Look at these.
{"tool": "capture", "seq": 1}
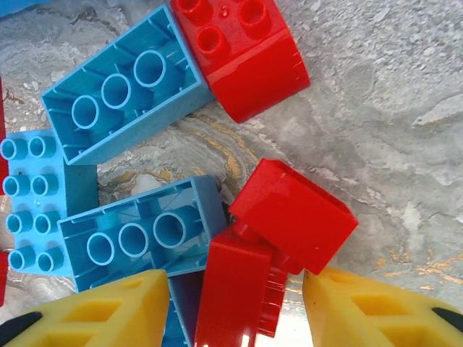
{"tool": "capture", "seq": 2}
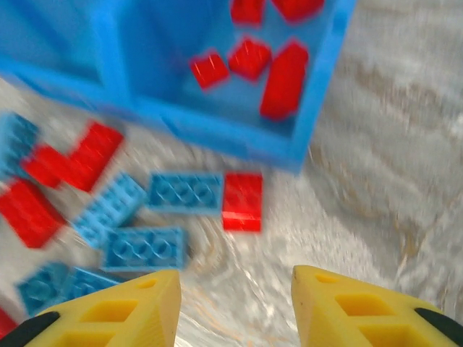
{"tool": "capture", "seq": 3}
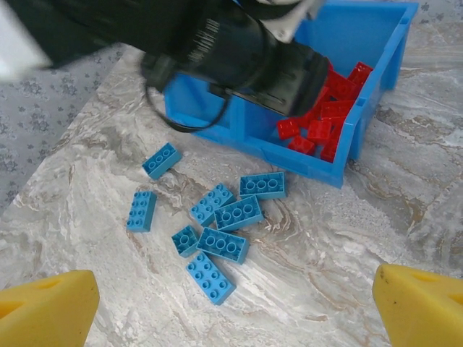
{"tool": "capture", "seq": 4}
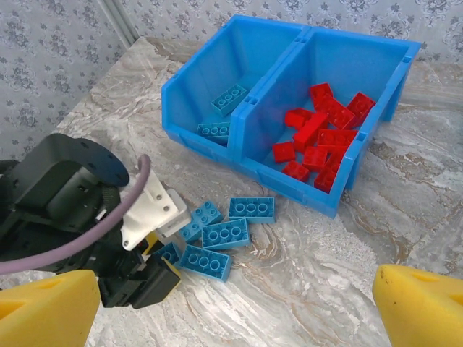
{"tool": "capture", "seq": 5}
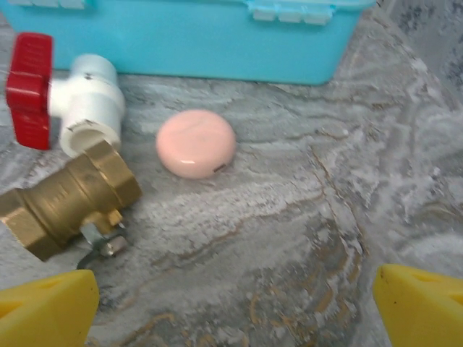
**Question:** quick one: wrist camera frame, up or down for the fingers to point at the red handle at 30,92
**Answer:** Up, in its own frame.

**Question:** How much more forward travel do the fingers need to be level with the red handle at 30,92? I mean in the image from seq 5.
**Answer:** Roughly 0.093m.

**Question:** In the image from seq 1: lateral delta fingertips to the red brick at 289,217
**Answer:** Something like 0.015m right.

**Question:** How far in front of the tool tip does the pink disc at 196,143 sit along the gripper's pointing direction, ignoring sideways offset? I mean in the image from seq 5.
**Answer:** 0.089m forward.

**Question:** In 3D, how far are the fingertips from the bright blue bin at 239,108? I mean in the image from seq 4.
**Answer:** Around 0.306m, I'd say.

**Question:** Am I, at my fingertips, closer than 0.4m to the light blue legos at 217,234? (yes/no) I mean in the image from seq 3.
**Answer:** Yes

